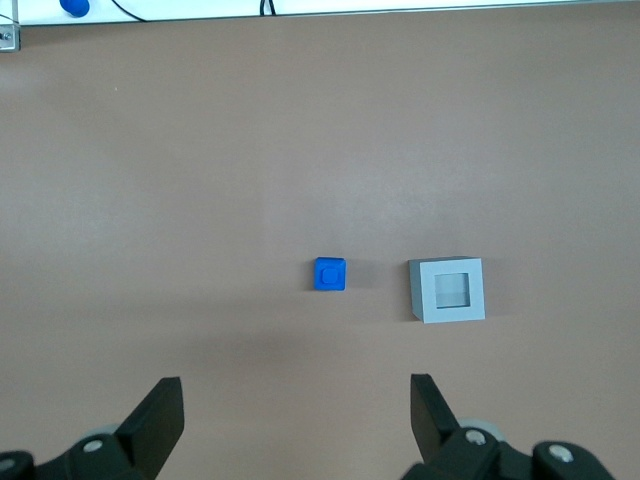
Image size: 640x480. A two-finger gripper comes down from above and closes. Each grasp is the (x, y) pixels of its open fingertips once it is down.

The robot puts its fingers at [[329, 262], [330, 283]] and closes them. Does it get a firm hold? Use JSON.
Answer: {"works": false, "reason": "too_narrow"}

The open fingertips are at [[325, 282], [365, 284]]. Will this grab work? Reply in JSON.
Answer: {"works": false, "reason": "finger_hits_object"}

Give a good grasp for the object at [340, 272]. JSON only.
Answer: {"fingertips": [[309, 273], [350, 273]]}

